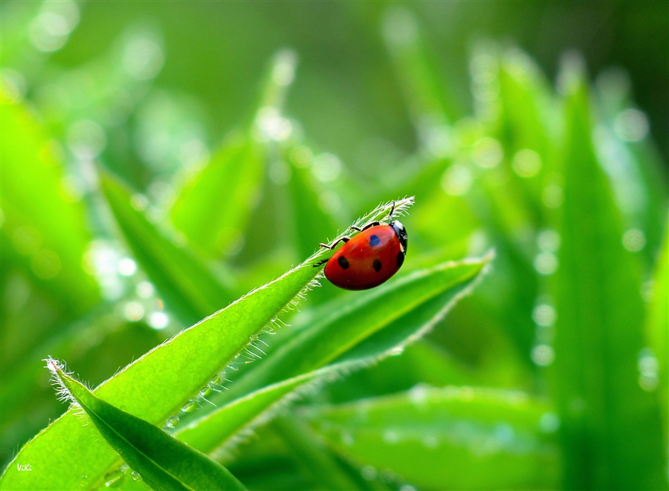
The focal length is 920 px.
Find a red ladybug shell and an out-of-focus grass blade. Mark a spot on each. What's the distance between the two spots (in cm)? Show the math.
Red ladybug shell: at (368, 258), depth: about 7.4 cm
Out-of-focus grass blade: at (340, 343), depth: about 6.9 cm
Offset across the image: about 0.7 cm
Depth offset = 7.4 - 6.9 = 0.5 cm
Straight-line distance = sqrt(offset across the image^2 + depth offset^2) = sqrt(0.7^2 + 0.5^2) = 0.9 cm
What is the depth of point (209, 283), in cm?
8.7
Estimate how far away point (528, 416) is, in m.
0.084
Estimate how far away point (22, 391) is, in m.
0.087
